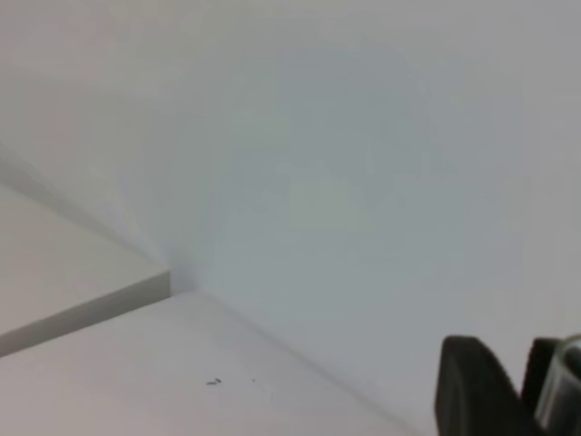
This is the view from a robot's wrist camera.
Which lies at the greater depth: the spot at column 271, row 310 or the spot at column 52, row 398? The spot at column 271, row 310
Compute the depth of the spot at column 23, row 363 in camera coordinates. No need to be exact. 0.43 m
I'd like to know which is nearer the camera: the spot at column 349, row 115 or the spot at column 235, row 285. The spot at column 349, row 115
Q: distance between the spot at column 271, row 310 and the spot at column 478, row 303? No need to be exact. 0.20 m
